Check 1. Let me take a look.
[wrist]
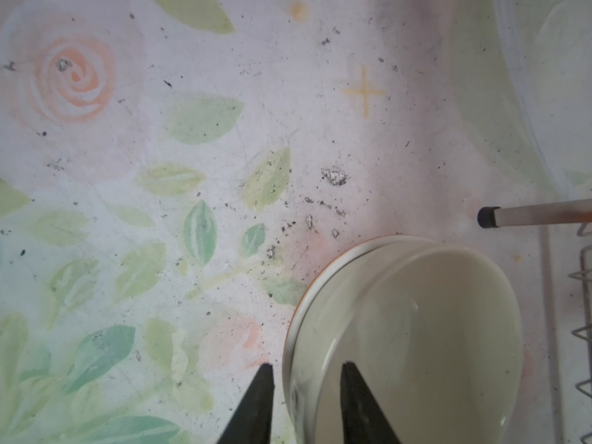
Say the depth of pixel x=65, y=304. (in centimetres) Its depth is about 14.7 cm.
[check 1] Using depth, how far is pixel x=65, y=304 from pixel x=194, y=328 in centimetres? Just about 7.2 cm.
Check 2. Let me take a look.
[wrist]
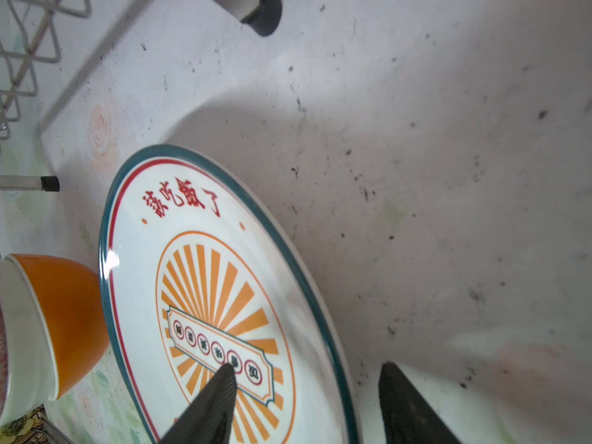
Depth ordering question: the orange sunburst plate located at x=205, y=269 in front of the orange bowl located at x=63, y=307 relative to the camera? Yes.
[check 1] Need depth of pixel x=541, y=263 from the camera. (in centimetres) I'd estimate 20.2 cm.
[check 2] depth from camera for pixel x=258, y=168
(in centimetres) The depth is 12.8 cm.
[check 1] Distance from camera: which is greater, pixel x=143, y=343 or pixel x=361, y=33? Pixel x=361, y=33 is the more distant one.
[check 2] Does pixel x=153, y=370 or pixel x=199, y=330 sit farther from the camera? Farther: pixel x=153, y=370
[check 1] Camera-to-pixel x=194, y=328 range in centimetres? Around 15.8 cm.
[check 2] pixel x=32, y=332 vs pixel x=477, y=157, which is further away I think pixel x=32, y=332.
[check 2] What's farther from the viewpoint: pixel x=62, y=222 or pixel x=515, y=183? Pixel x=62, y=222, I'd say.
